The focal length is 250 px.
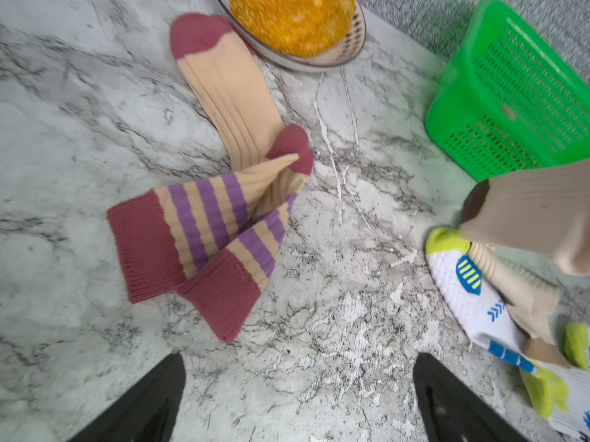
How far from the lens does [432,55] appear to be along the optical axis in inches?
17.60

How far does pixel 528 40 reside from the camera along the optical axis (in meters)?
0.407

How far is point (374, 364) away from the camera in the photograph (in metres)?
0.239

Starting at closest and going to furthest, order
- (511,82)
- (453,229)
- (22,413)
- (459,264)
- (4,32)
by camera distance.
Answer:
(22,413), (4,32), (459,264), (453,229), (511,82)

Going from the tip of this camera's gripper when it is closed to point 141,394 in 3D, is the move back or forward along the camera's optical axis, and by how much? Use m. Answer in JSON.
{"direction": "back", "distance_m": 0.019}

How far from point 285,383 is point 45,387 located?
0.163 m

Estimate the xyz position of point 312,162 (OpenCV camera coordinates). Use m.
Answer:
(0.020, -0.062, 0.284)

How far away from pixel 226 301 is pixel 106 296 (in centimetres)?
8.8

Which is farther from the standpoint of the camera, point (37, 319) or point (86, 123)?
point (86, 123)

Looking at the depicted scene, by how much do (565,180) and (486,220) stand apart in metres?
0.074

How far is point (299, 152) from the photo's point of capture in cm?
22.1

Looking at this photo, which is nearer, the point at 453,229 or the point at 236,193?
the point at 236,193

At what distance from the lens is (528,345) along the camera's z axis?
308mm

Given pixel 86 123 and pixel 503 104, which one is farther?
pixel 503 104

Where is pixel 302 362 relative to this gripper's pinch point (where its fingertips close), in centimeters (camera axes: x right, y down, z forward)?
(0.6, 6.5, 12.2)

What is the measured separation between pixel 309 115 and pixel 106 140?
20.9 centimetres

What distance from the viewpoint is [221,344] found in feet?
0.650

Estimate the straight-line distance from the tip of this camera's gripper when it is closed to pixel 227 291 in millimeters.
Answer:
100

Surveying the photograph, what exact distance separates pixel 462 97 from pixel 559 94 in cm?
29.1

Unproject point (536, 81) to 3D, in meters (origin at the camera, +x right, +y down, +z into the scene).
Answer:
(0.421, -0.228, 0.436)

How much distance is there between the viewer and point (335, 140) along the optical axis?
30.7 centimetres

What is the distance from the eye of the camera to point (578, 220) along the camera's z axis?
198mm

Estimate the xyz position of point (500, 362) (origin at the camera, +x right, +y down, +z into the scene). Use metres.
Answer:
(0.253, 0.164, 0.302)

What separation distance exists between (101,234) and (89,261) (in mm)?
20

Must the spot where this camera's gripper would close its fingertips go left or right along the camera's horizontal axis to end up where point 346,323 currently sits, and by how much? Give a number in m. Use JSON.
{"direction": "right", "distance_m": 0.050}

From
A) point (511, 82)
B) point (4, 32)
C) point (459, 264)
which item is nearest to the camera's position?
point (4, 32)

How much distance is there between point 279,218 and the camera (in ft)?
0.620
